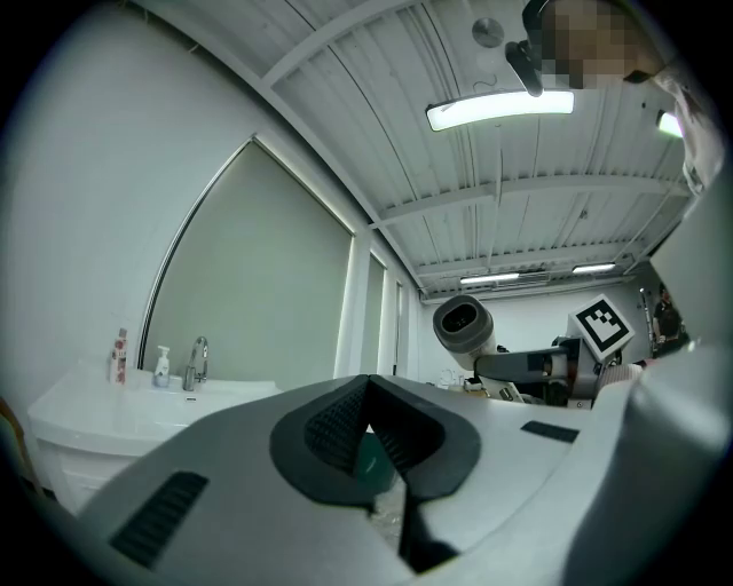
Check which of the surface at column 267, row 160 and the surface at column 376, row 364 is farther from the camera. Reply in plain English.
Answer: In terms of distance to the camera, between the surface at column 267, row 160 and the surface at column 376, row 364 the larger belongs to the surface at column 376, row 364.
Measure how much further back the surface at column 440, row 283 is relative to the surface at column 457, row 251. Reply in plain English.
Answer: Seen from the camera, the surface at column 440, row 283 lies further off than the surface at column 457, row 251 by about 107 cm.
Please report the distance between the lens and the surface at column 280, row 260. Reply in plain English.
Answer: The surface at column 280, row 260 lies at roughly 127 cm from the camera.
